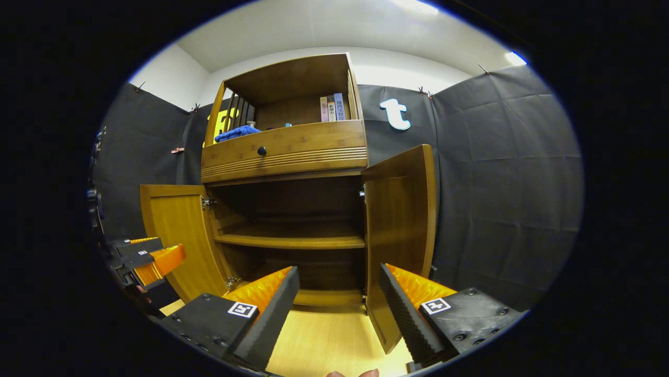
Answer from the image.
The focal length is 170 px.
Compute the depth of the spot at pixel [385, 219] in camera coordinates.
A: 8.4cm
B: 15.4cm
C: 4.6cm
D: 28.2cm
D
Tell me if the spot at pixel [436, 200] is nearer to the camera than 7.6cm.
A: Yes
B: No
B
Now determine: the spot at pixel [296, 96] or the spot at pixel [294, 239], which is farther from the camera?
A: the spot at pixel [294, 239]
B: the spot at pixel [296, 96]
B
